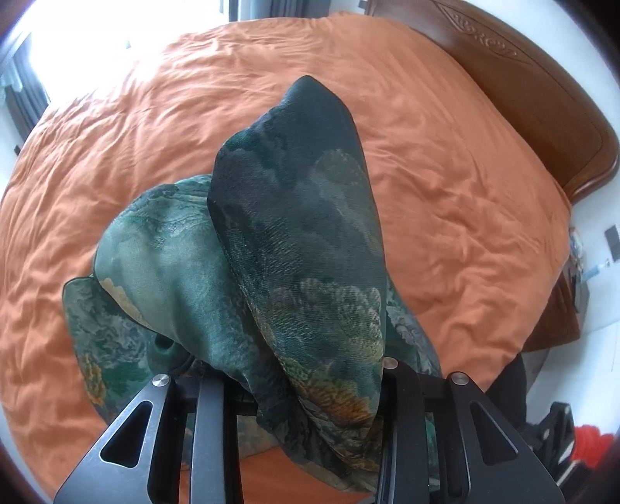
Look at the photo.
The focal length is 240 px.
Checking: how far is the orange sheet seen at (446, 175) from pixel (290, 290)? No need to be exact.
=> 0.52 meters.
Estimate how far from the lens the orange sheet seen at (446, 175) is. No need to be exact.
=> 0.44 meters.
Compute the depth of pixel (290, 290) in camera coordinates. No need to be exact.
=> 0.06 meters.
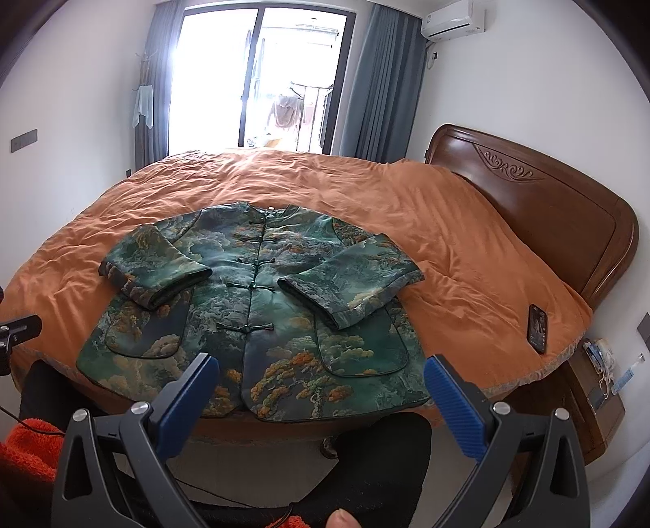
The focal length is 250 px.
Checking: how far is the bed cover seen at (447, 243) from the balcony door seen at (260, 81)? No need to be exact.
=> 2.74 meters.
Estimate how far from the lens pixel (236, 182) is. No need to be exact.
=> 0.94 meters.
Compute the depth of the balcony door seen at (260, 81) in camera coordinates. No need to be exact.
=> 2.13 meters.
